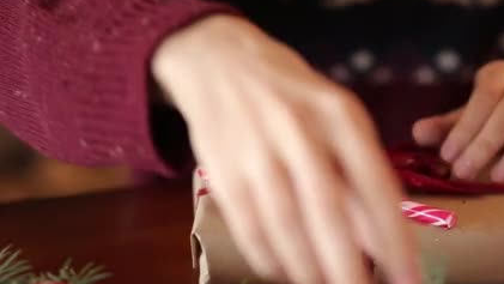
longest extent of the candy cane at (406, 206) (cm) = 13.6
